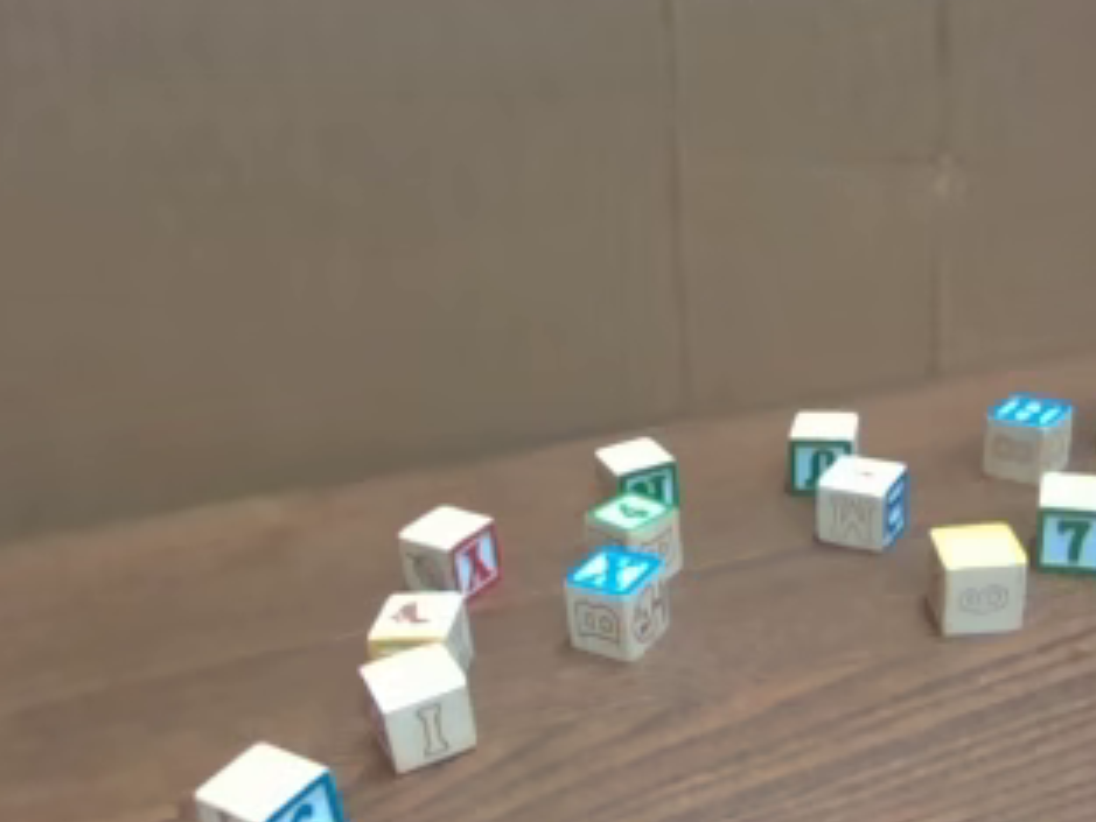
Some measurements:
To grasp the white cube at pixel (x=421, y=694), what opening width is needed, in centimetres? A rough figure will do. Around 3 centimetres, I'd say.
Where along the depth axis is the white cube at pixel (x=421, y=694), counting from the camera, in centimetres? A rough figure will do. Its depth is about 38 centimetres.
